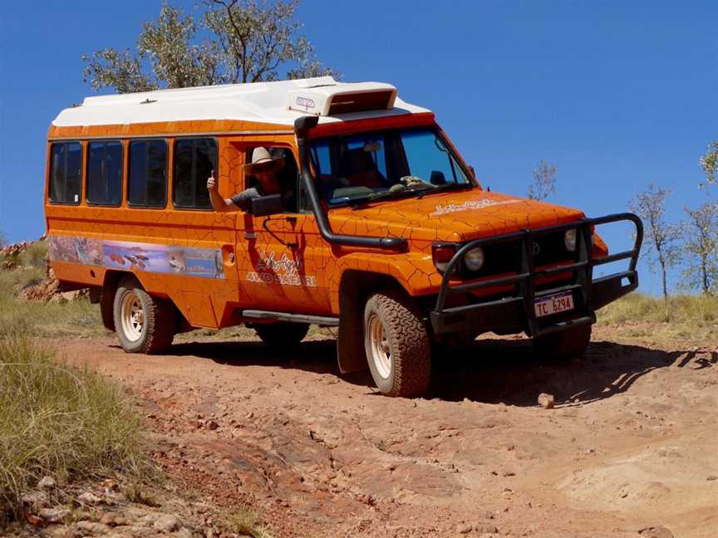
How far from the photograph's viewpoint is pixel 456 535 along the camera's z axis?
6.78 metres

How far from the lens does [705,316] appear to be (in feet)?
43.4

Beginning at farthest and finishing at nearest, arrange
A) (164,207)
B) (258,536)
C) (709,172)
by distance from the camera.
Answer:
(709,172) → (164,207) → (258,536)

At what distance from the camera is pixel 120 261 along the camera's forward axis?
12758 millimetres

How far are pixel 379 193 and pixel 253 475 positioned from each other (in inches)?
142

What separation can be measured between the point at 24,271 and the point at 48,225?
46.0 feet

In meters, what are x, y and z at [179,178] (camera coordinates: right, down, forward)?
(-1.81, -0.91, 11.89)

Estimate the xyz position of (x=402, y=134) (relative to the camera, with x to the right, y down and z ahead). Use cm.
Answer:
(41, -125, 1097)

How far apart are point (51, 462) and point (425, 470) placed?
2573mm

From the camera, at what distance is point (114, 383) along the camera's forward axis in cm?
841

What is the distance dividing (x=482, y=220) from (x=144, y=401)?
3.00 meters

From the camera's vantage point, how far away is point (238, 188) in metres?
11.1

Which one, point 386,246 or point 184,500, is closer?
point 184,500

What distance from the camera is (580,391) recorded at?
9.94m

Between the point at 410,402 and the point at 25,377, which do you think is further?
the point at 410,402

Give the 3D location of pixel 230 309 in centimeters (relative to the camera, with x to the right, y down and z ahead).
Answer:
(-126, 39, 1149)

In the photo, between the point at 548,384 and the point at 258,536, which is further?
the point at 548,384

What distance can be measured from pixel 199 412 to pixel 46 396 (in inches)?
73.1

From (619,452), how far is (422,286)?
6.67ft

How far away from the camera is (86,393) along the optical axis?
24.0 ft

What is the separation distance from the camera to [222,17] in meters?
24.8

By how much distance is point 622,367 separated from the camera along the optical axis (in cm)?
1055

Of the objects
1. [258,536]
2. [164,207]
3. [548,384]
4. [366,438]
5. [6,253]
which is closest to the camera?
[258,536]
